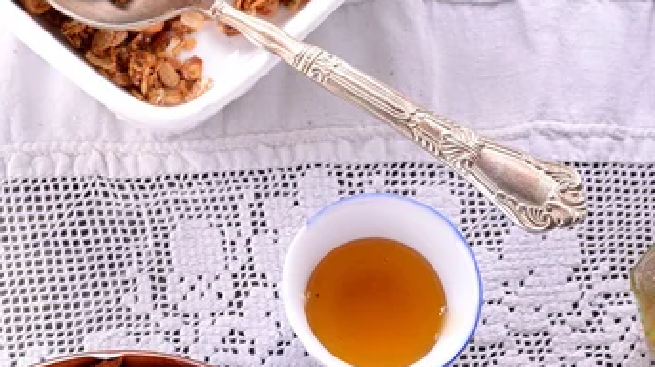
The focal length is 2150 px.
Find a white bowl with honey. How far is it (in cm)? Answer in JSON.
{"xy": [382, 289], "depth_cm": 70.2}
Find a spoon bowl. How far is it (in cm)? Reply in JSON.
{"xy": [98, 2], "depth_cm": 66.6}
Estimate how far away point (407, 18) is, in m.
0.72
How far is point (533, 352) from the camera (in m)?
0.72
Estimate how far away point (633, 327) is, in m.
0.72
